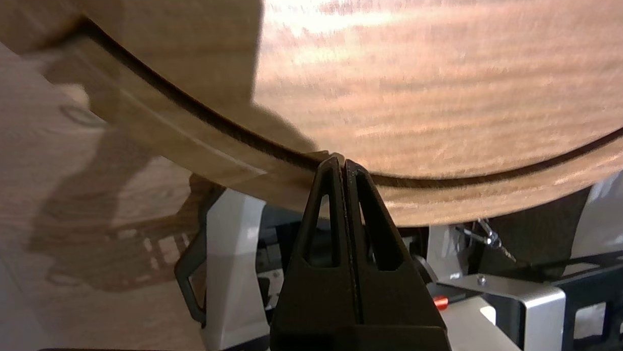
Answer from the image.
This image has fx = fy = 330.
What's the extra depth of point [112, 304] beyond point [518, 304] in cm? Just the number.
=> 52
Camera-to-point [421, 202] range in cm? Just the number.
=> 15
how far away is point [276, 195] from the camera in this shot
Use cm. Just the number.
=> 14
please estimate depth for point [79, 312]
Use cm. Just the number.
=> 86
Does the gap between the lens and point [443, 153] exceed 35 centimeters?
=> nope
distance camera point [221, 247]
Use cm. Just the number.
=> 56
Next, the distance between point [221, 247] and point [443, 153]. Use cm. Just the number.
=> 47
